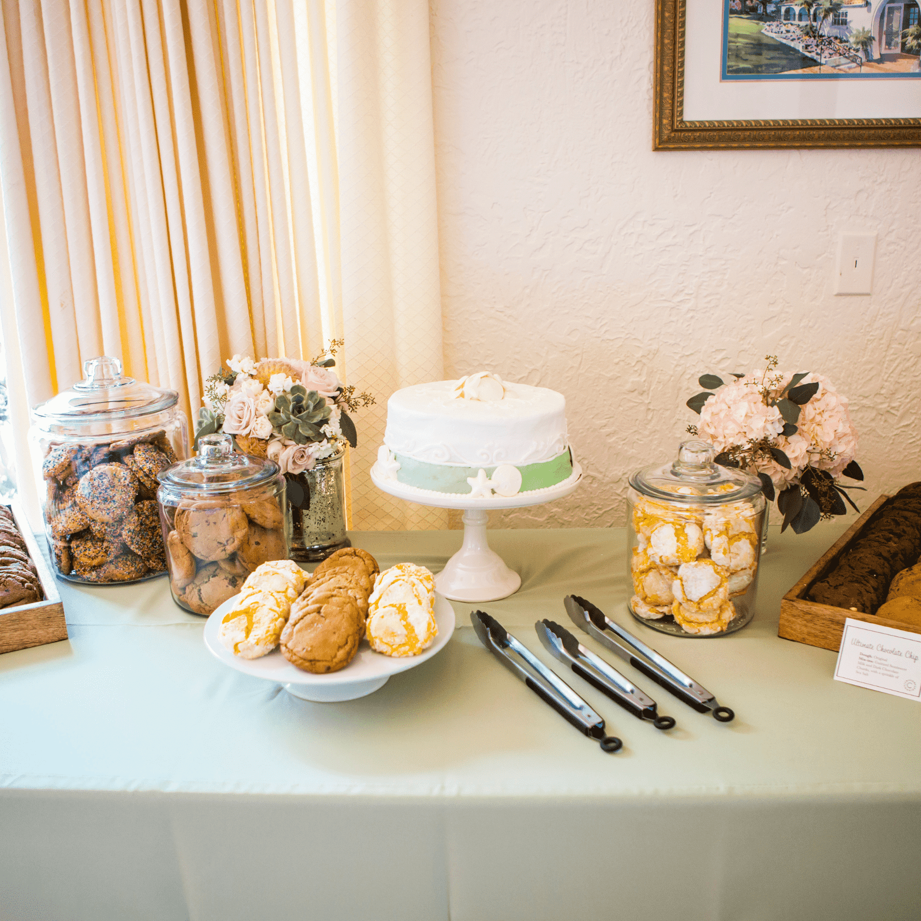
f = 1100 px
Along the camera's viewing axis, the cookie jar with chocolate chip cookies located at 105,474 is 1.43 m out.
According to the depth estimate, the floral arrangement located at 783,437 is 1.40 m from the camera.
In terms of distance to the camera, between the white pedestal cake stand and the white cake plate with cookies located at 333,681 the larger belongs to the white pedestal cake stand.
